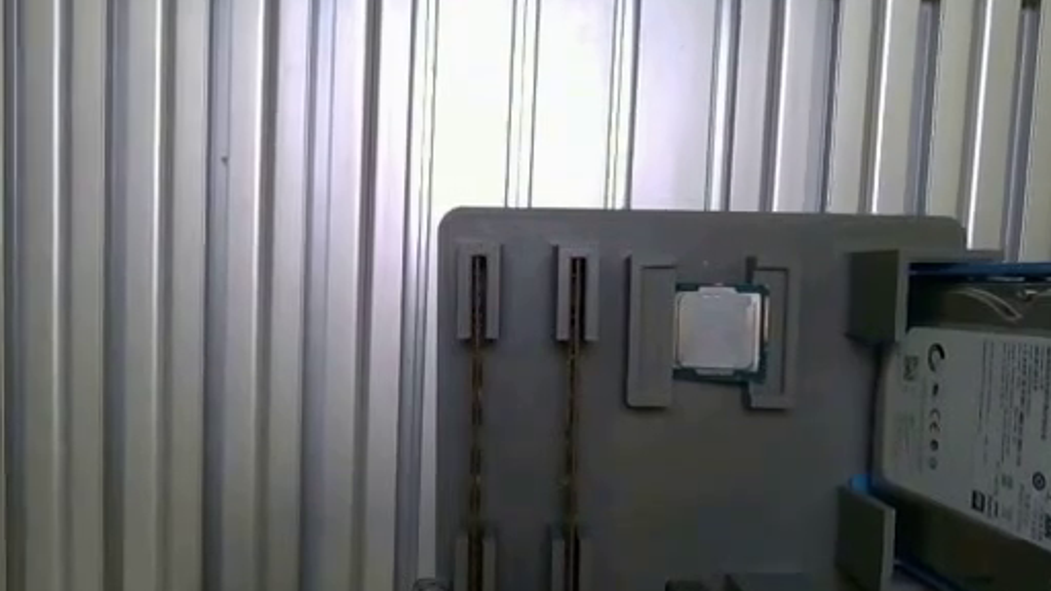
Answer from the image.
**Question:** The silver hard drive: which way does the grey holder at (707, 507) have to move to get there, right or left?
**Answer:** Right

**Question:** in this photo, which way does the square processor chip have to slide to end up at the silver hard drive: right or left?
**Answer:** Right

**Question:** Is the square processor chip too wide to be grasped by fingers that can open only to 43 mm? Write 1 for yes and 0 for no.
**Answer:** 0

